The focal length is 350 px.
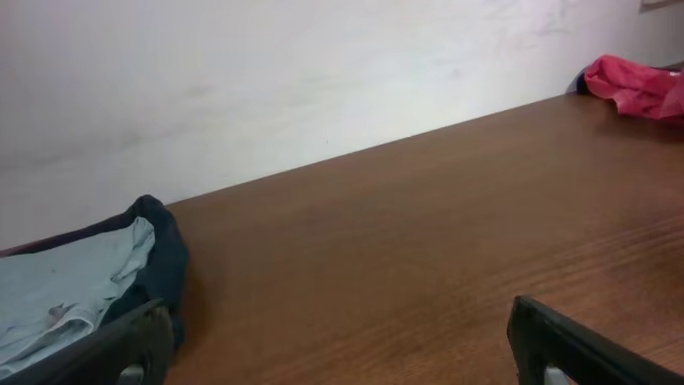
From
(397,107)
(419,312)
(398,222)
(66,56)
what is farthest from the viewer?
(397,107)

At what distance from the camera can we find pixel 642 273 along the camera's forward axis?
0.299m

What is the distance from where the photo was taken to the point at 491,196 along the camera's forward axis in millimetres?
440

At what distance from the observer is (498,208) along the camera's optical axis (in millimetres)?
417

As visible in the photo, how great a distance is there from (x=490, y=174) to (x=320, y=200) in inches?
9.63

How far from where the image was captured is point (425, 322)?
294mm

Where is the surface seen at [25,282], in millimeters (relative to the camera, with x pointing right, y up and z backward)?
(-334, -94, -361)

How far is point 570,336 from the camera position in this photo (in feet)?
0.233

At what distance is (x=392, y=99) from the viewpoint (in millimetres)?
625

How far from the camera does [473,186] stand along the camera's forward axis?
1.535 feet

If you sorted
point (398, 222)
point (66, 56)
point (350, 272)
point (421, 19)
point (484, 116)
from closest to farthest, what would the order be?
point (350, 272)
point (398, 222)
point (66, 56)
point (421, 19)
point (484, 116)

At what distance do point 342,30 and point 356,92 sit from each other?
102mm

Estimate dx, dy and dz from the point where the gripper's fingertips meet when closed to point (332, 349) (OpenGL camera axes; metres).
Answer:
(-0.008, -0.095, -0.192)

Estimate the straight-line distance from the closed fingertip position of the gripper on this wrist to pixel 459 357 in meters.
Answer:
0.209

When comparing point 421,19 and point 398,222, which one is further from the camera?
point 421,19

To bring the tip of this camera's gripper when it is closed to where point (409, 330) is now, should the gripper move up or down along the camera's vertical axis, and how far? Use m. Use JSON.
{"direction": "down", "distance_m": 0.081}

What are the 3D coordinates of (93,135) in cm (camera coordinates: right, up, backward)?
(-38.0, 8.9, -52.2)

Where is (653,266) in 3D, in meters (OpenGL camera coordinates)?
(0.273, -0.064, -0.302)

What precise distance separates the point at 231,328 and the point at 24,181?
45.4 centimetres

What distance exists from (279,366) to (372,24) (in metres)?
0.509

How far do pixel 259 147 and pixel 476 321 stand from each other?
44.4 centimetres

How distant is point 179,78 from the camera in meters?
0.520

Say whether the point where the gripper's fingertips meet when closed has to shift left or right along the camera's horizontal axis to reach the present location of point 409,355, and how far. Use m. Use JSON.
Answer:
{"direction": "right", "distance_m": 0.053}

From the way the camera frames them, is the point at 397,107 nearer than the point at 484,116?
Yes

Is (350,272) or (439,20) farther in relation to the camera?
(439,20)

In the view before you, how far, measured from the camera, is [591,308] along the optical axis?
277 millimetres

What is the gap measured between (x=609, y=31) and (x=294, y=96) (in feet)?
2.109
